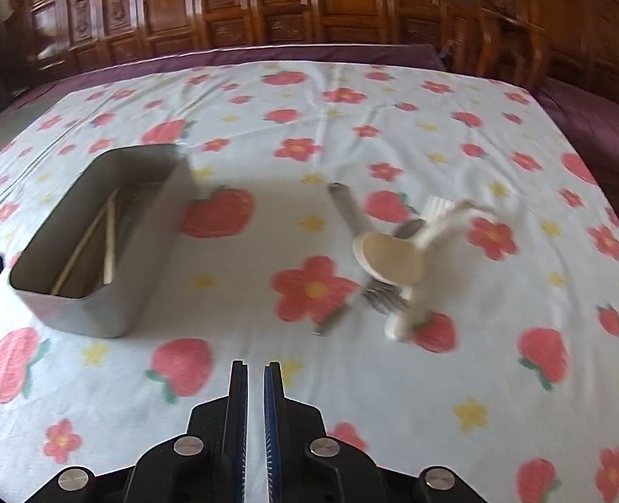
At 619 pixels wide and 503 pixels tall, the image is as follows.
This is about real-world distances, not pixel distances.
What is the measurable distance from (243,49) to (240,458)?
4.447 ft

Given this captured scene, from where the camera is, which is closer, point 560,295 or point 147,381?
point 147,381

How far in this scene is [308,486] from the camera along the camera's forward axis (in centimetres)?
6.8

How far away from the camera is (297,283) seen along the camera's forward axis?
29.4 centimetres

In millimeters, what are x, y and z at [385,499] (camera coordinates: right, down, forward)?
(17, 48, 60)

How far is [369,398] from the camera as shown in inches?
8.91

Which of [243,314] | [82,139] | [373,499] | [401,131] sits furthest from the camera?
[82,139]

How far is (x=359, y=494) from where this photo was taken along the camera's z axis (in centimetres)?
6.1

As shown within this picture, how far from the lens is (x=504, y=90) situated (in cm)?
60.6

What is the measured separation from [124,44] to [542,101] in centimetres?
154.9

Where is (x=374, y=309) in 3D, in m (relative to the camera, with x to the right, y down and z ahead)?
(0.050, 0.043, 0.274)

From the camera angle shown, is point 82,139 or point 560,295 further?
point 82,139

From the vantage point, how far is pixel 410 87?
58.2 centimetres

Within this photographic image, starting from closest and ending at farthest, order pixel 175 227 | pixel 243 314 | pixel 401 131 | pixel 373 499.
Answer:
1. pixel 373 499
2. pixel 243 314
3. pixel 175 227
4. pixel 401 131

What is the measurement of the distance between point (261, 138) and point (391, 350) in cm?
32.3

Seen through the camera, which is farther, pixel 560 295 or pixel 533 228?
pixel 533 228

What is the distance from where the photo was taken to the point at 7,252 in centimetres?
34.0

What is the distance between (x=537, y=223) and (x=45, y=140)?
31.47 inches

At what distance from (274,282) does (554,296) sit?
25.1 centimetres

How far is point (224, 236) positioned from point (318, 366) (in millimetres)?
155

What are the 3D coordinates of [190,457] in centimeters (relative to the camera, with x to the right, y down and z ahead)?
(-2.5, 4.5, 6.9)

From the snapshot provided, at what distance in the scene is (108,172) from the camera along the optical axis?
0.38 metres

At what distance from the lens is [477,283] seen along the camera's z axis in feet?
0.95
